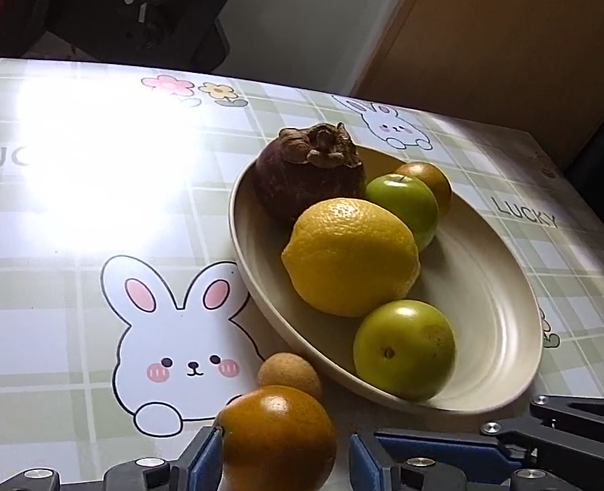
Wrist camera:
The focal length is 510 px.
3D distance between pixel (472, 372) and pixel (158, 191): 193 mm
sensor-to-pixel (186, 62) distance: 941 mm
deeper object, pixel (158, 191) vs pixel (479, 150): pixel (479, 150)
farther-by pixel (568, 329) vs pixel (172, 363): 130 mm
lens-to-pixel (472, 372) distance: 252 mm
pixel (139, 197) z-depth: 259 mm
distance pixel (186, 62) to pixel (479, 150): 659 mm
